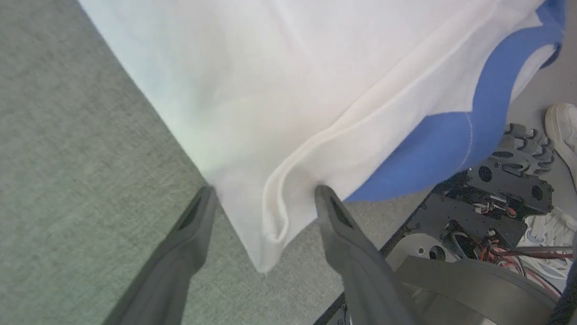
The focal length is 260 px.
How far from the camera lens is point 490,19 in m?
0.14

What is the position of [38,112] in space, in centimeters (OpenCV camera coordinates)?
(-9.2, -1.8, 8.7)

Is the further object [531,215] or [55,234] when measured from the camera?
[531,215]

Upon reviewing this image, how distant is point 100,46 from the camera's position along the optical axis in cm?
9.5

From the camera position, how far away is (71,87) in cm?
9.2

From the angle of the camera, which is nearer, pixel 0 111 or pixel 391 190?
pixel 0 111

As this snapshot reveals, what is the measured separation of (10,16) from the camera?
0.08 meters

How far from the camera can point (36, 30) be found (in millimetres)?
86

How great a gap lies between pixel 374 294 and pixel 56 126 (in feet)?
0.39

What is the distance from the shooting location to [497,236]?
14.54 inches

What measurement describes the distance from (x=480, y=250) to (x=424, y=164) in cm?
31.6

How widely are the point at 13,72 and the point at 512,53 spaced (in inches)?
9.54

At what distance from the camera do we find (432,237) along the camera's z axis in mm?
315

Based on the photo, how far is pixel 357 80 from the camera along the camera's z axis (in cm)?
12.6

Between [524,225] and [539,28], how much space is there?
34.3cm

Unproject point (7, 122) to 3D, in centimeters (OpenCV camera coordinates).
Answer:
(-10.1, -1.4, 8.3)

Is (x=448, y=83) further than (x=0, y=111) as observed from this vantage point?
Yes

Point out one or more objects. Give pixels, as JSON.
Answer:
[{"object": "blue sleeve", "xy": [445, 147]}]
